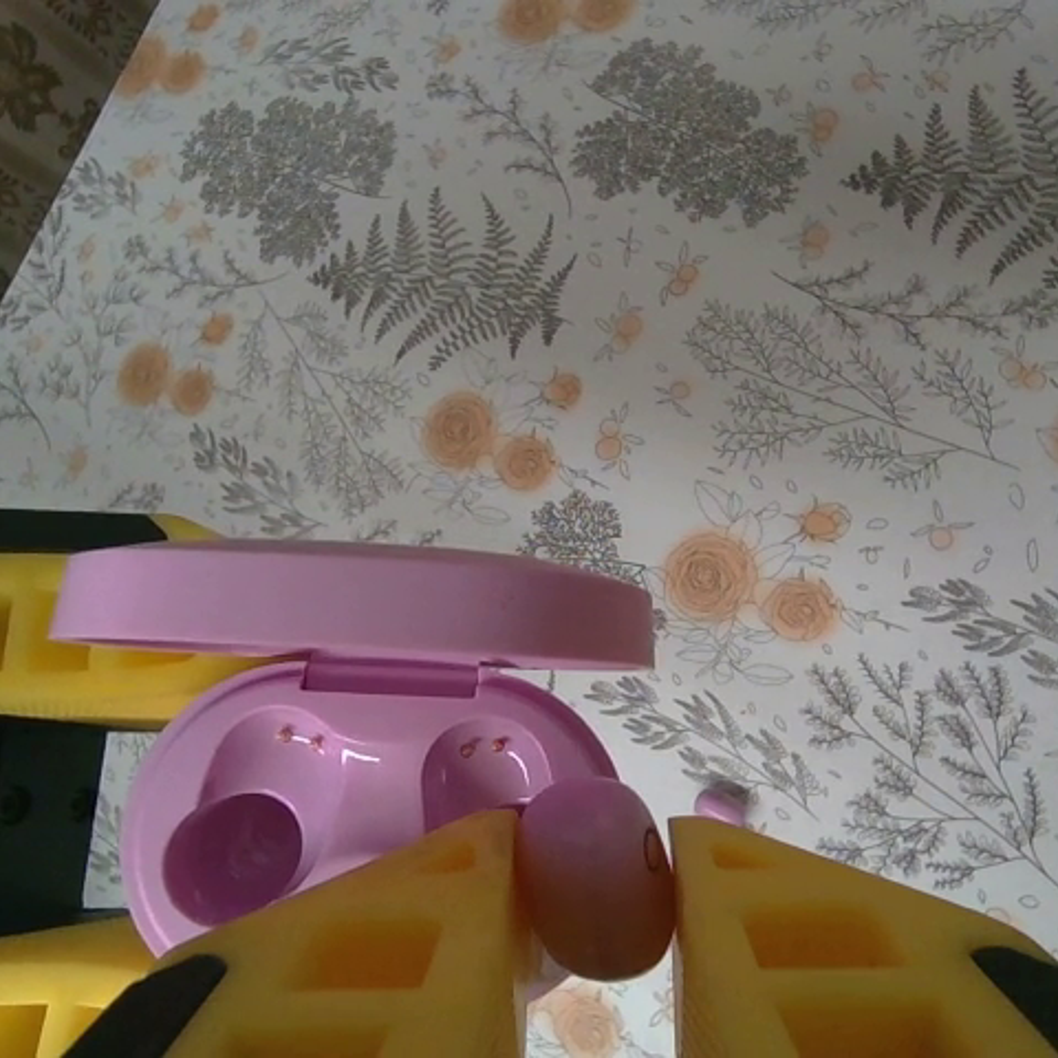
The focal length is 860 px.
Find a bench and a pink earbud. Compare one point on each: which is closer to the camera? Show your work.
Bench: at (931, 444), depth ≈ 36.4 cm
Pink earbud: at (594, 869), depth ≈ 8.0 cm
Depths: 8.0 < 36.4
Answer: pink earbud
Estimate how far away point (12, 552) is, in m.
0.11
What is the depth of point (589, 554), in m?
0.40
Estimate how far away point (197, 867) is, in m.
0.10
